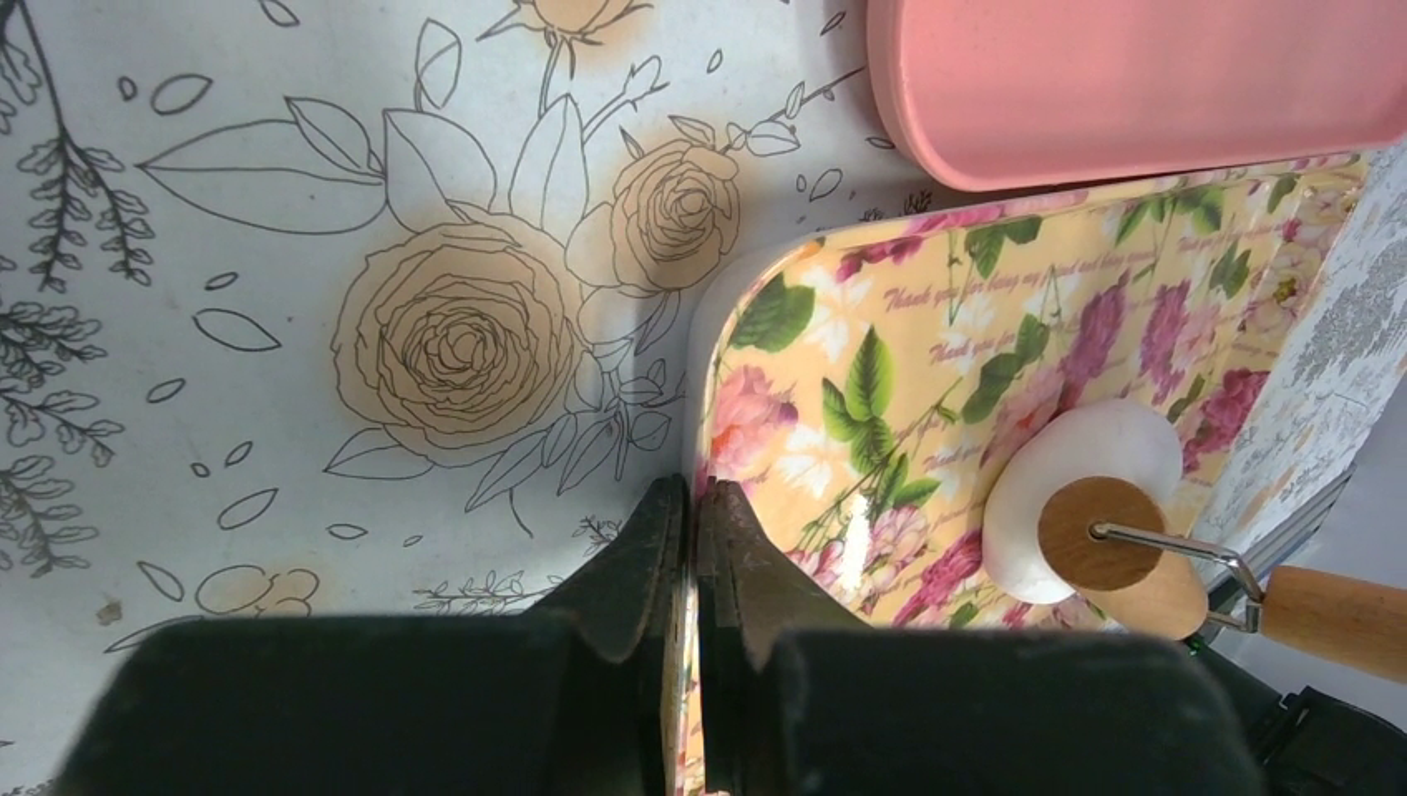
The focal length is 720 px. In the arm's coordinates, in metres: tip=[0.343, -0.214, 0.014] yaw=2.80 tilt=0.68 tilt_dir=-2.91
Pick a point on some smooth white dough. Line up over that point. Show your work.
Smooth white dough: at (1110, 438)
Going straight down, the gripper lands at: (686, 486)
Gap right in the image ≈ 0.141 m
Gap up in the image ≈ -0.027 m (as if seen from straight overhead; perspective puts the point's pixel above the landing spot)
Image right, in the arm's axes = (cos(yaw), sin(yaw)) = (cos(2.80), sin(2.80)) = (-0.942, 0.335)
Image up, in the arm's axes = (-sin(yaw), cos(yaw)) = (-0.335, -0.942)
Move = gap right · image right + gap up · image up = 0.141 · (-0.942, 0.335) + (-0.027) · (-0.335, -0.942) = (-0.124, 0.073) m
New position = tip + move = (0.343, -0.214) + (-0.124, 0.073) = (0.219, -0.141) m
Length of the move = √((-0.124)² + 0.073²) = 0.144 m
Lined up already (within 0.02 m)? 0.144 ≥ 0.02, so no
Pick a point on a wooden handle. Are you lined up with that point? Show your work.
Wooden handle: at (1336, 614)
Going straight down, the gripper lands at: (686, 486)
Gap right in the image ≈ 0.157 m
Gap up in the image ≈ -0.056 m
Image right, in the arm's axes = (cos(yaw), sin(yaw)) = (cos(2.80), sin(2.80)) = (-0.942, 0.335)
Image up, in the arm's axes = (-sin(yaw), cos(yaw)) = (-0.335, -0.942)
Move = gap right · image right + gap up · image up = 0.157 · (-0.942, 0.335) + (-0.056) · (-0.335, -0.942) = (-0.129, 0.105) m
New position = tip + move = (0.343, -0.214) + (-0.129, 0.105) = (0.214, -0.109) m
Length of the move = √((-0.129)² + 0.105²) = 0.166 m
Lined up (within 0.02 m)? 0.166 ≥ 0.02, so no
